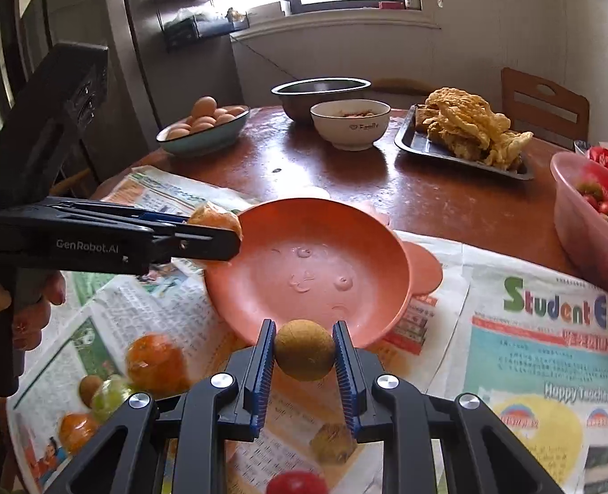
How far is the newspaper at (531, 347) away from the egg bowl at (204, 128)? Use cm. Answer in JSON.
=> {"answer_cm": 50.9}
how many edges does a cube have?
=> twelve edges
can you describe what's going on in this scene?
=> two grippers are being used at a round wooden table partly covered in newspaper, and the one in front is holding a round brown item near an orange-red bowl with a face on it. some fruit-like items sit on the paper at the lower left. further back there are bowls, a pile of eggs and a tray of golden, crinkly food.
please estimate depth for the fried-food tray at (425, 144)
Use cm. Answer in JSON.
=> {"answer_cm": 37.4}
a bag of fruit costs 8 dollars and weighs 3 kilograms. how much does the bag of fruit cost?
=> the bag of fruit costs 8 dollars.
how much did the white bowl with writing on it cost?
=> can't tell from the photo
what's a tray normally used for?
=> carrying or serving food
